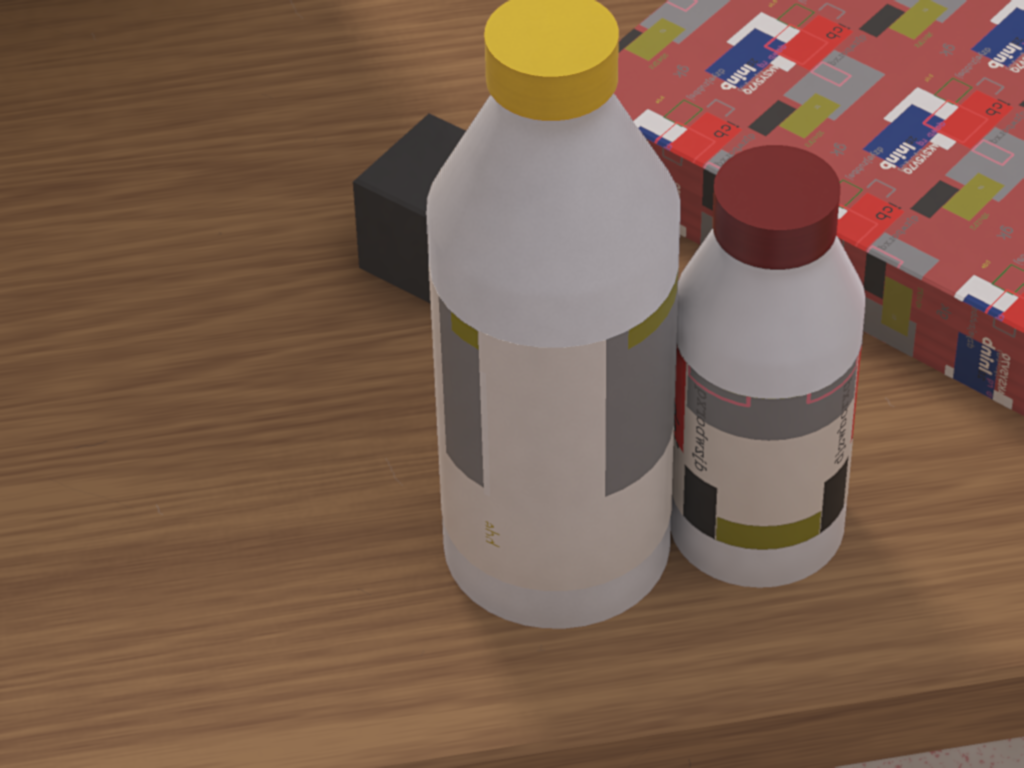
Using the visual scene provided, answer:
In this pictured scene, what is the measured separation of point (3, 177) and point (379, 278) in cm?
12.3

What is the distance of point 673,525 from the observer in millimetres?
796

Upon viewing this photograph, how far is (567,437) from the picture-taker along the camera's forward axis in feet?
2.38

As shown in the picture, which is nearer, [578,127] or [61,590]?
[578,127]

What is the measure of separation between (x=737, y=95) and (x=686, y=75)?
0.02m

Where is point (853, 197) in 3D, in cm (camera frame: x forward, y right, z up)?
(84.3, 9.5, 5.2)

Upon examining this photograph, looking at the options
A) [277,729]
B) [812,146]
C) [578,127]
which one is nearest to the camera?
[578,127]

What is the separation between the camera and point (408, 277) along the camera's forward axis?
85.9 cm

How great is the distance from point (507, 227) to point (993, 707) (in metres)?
0.19

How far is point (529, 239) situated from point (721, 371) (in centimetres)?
7.2

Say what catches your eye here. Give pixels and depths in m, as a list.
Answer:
- bottle [554, 329]: 0.700 m

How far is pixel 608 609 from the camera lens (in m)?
0.78

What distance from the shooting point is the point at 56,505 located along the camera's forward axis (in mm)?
811

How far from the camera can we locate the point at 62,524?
0.81 meters

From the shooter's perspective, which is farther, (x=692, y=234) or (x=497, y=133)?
(x=692, y=234)

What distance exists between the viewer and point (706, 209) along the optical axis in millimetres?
864

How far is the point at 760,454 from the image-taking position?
750 mm

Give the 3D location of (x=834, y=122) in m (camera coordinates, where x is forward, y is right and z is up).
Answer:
(0.865, 0.092, 0.075)
